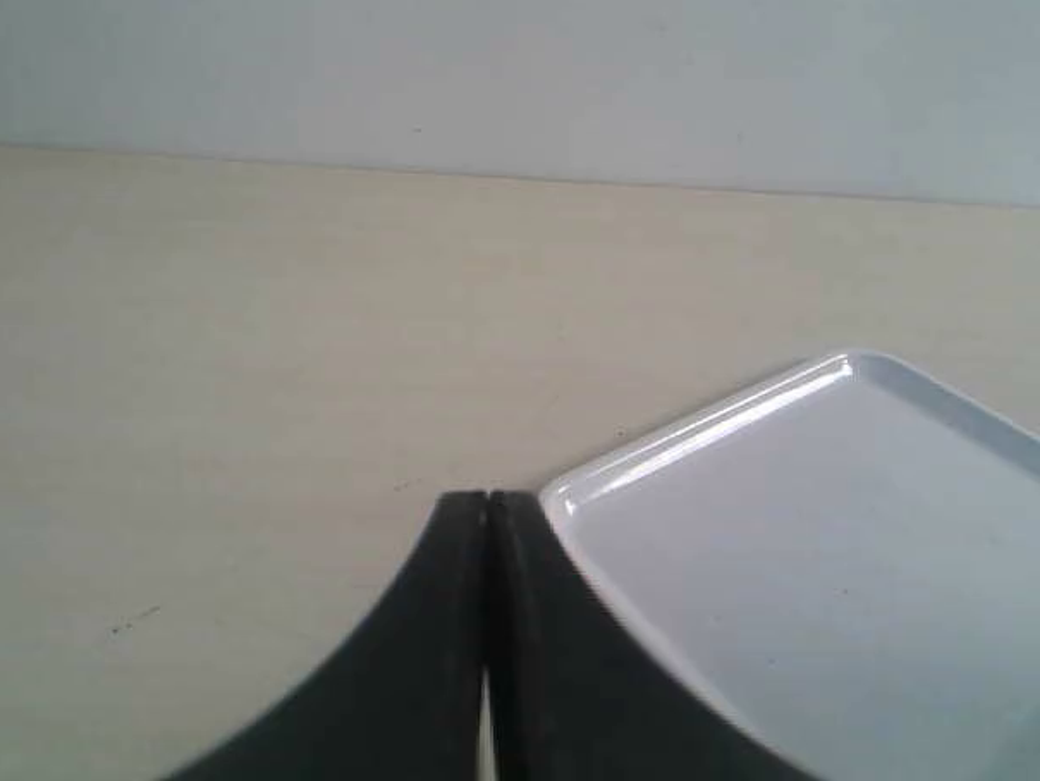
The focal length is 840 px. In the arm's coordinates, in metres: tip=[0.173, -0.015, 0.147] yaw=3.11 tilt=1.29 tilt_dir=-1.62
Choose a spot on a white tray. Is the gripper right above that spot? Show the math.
White tray: pixel (834, 577)
Going straight down, the gripper lands: below the image
Error right in the image ≈ 0.155 m
Error up in the image ≈ 0.148 m
Image right, in the arm's axes = (cos(yaw), sin(yaw)) = (cos(3.11), sin(3.11)) = (-1.000, 0.032)
Image up, in the arm's axes = (-sin(yaw), cos(yaw)) = (-0.032, -1.000)
Move = error right * image right + error up * image up = 0.155 * (-1.000, 0.032) + 0.148 * (-0.032, -1.000) = (-0.160, -0.143) m
Target = tip + move = (0.173, -0.015) + (-0.160, -0.143) = (0.013, -0.158) m
Distance to move = sqrt((-0.160)^2 + (-0.143)^2) = 0.215 m
Lined up (within 0.02 m)? 0.215 >= 0.02, so no
